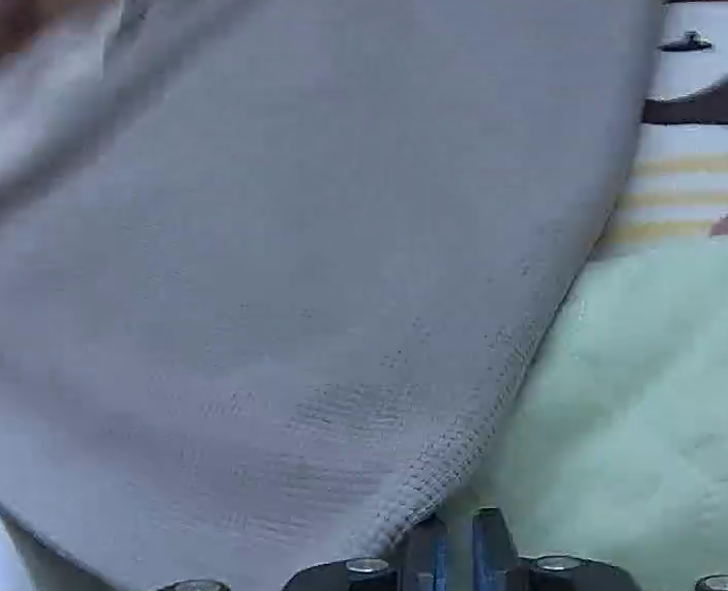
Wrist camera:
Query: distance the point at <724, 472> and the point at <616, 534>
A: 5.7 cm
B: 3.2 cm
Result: B
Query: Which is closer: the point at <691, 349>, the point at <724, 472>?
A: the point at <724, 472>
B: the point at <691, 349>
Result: A
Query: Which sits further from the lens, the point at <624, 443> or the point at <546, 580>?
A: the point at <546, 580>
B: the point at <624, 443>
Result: B
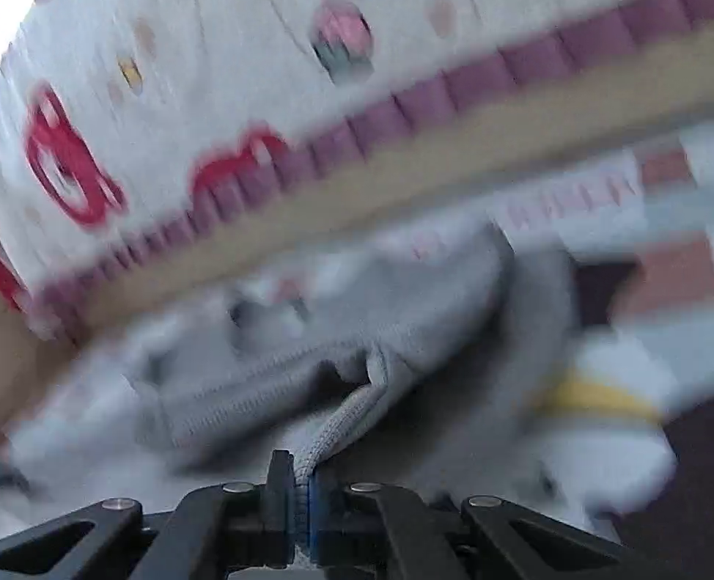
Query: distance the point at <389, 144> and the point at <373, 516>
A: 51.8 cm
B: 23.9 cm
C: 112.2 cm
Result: A
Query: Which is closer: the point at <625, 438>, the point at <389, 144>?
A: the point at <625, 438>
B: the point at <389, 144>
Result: A
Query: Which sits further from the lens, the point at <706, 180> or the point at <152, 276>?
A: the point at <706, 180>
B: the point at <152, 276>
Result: B
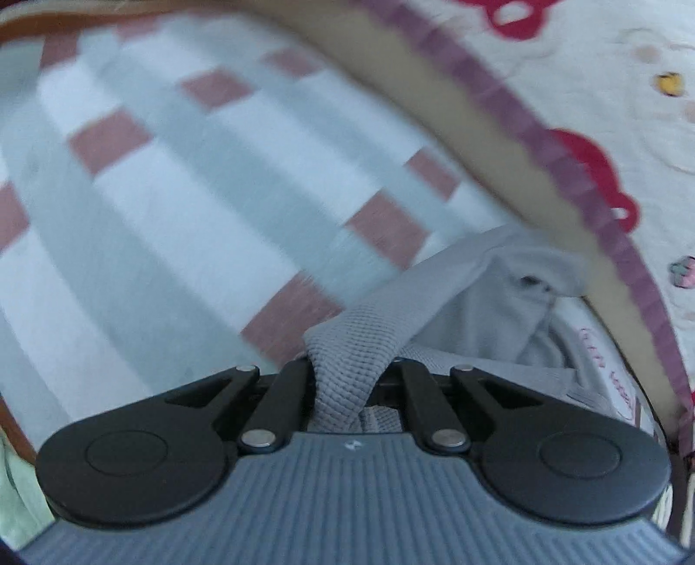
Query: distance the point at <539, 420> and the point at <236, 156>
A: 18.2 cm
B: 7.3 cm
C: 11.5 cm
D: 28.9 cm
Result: D
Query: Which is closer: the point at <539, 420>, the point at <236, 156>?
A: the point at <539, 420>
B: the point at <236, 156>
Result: A
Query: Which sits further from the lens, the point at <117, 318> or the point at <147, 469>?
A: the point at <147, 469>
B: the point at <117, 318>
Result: B
